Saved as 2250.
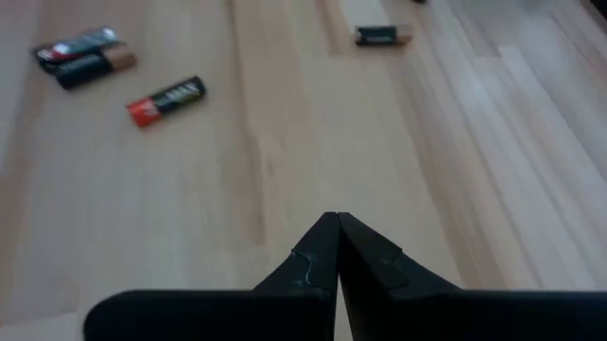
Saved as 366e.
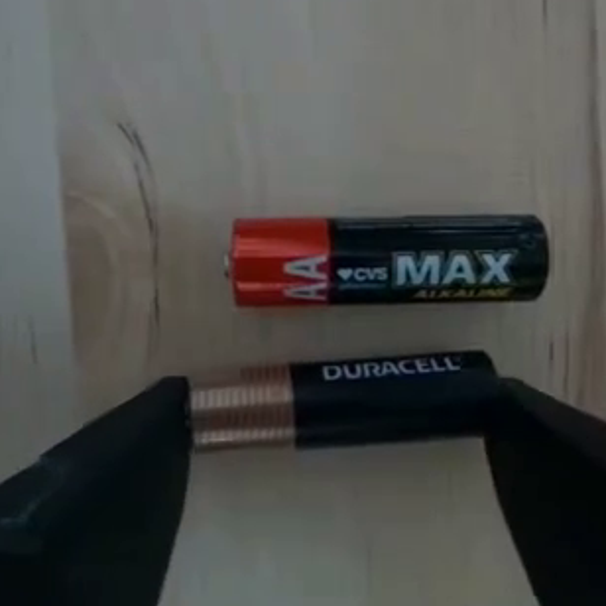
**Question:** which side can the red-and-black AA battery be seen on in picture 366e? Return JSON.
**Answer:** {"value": "right"}

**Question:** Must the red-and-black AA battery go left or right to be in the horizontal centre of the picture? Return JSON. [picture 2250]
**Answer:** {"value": "right"}

